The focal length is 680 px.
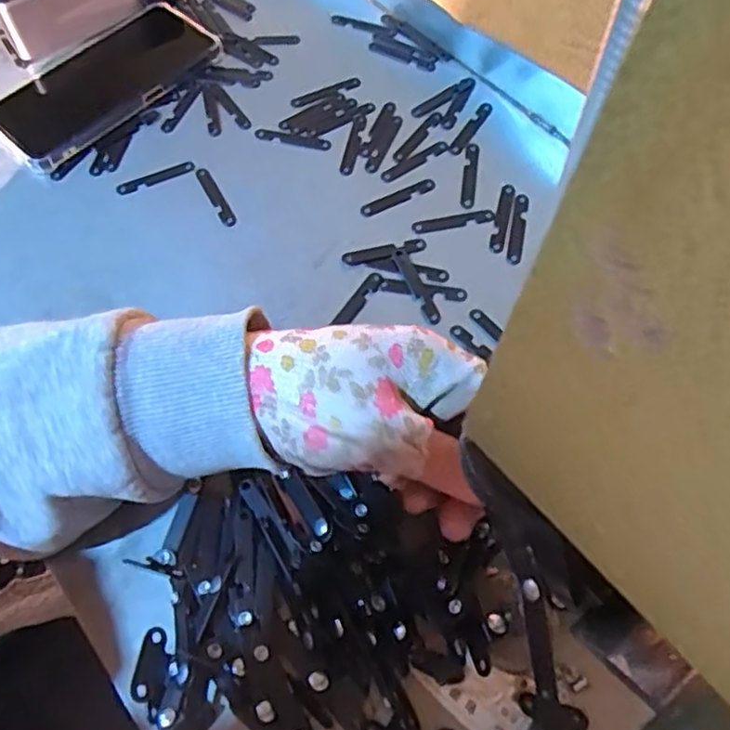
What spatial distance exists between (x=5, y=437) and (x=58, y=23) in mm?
343

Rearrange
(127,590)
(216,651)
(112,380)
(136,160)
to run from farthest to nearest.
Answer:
1. (136,160)
2. (127,590)
3. (216,651)
4. (112,380)

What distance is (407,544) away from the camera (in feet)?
1.024

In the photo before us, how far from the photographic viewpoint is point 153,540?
32.8 centimetres

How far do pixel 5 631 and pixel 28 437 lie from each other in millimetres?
286

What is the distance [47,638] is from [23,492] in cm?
26.4

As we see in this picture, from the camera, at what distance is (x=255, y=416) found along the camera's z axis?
26.6 centimetres

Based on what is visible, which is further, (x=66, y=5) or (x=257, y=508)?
(x=66, y=5)

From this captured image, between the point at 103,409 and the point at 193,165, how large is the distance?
0.743ft

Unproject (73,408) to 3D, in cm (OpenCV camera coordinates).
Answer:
(-11.5, 1.7, 26.0)

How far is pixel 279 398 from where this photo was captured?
260mm

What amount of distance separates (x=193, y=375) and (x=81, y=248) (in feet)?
0.622

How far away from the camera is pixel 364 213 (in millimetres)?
417

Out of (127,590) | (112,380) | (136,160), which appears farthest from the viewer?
(136,160)

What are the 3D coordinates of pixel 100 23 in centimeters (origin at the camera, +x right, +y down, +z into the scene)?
(-19.6, -25.3, 47.6)

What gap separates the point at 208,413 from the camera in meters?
0.266

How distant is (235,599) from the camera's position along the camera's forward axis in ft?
0.998

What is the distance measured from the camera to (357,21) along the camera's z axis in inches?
19.81

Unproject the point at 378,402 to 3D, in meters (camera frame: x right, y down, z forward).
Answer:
(0.005, 0.014, 0.256)

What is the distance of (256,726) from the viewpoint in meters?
0.289

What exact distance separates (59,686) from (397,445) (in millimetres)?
325

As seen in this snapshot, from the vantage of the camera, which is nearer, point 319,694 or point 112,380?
point 112,380

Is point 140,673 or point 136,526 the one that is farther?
point 136,526
